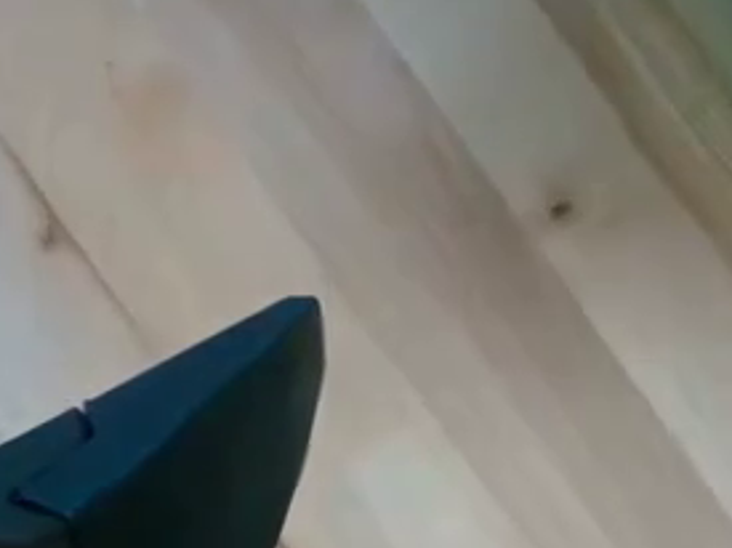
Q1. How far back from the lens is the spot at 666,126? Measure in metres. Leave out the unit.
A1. 0.188

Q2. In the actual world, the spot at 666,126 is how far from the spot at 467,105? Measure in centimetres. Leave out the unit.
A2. 4.7

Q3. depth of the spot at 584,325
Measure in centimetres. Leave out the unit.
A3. 20.2

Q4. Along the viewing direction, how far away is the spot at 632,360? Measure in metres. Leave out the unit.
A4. 0.201

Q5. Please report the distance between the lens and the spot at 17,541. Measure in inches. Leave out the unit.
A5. 2.4

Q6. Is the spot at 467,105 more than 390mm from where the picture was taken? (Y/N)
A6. N

